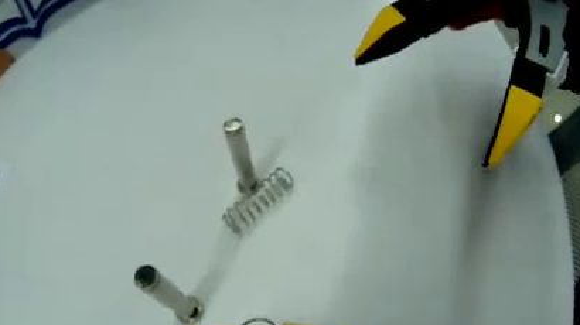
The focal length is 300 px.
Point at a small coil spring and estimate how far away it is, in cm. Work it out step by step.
Position in the image: (270, 191)
Edges: (228, 227), (291, 174)
Apparent span = √((291 − 228)² + (227 − 174)²) = 82 px
Real span ≈ 5.4 cm
Distance from the camera = focal length × real span ÷ apparent span = 300 × 5.4 ÷ 82 = 19.8 cm
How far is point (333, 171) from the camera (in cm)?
20.5
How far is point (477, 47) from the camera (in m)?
0.293
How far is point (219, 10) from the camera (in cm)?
45.3
